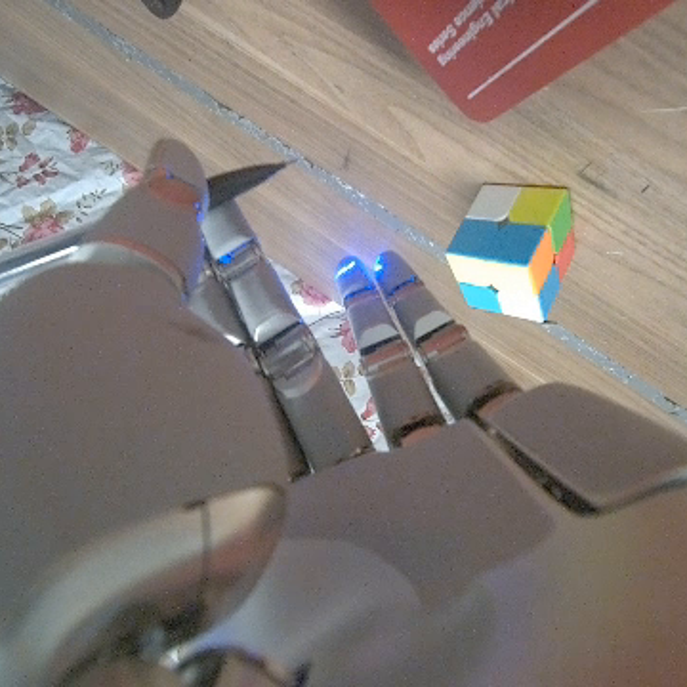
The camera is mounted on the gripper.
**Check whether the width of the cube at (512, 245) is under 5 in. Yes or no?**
Yes

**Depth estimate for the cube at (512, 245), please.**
Approx. 22.4 cm

